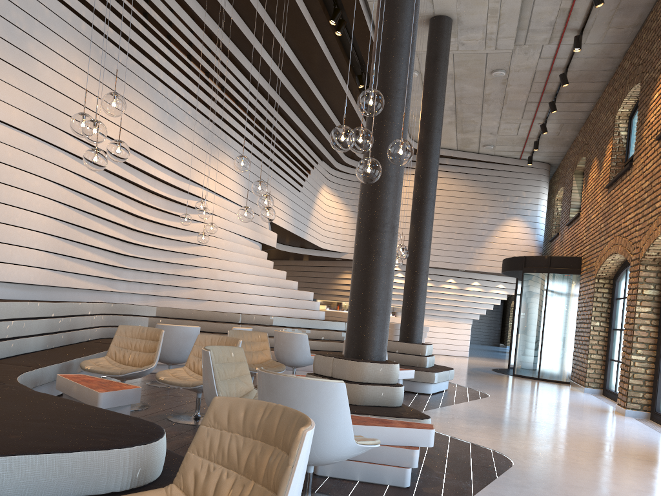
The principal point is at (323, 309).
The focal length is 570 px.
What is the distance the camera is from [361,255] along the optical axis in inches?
194

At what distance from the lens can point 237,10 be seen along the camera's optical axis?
28.9 feet

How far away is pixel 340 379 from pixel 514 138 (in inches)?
497

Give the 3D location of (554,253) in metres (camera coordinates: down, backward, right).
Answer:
(-1.62, -16.41, 6.66)

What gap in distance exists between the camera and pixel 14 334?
5415 mm

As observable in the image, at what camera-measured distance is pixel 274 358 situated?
29.4 ft

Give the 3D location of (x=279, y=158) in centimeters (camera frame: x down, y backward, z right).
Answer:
(-332, -1250, -97)

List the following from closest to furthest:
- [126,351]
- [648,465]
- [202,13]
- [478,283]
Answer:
[648,465], [126,351], [202,13], [478,283]

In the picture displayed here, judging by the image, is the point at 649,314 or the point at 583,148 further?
the point at 583,148

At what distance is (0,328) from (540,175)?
15768 millimetres

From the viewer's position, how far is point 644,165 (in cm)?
833

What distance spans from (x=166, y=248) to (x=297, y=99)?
498 cm

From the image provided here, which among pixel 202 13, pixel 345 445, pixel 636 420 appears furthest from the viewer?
pixel 202 13

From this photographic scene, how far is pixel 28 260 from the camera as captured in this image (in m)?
5.66

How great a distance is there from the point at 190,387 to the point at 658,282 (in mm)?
6762

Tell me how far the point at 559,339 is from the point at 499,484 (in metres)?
9.33

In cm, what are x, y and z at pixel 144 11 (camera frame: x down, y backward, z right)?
(-381, -730, -229)

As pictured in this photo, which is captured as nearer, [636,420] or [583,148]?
[636,420]

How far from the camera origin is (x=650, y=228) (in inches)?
306

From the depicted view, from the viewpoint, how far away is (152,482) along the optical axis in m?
2.21

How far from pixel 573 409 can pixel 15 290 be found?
7398mm

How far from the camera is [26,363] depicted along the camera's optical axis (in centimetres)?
513
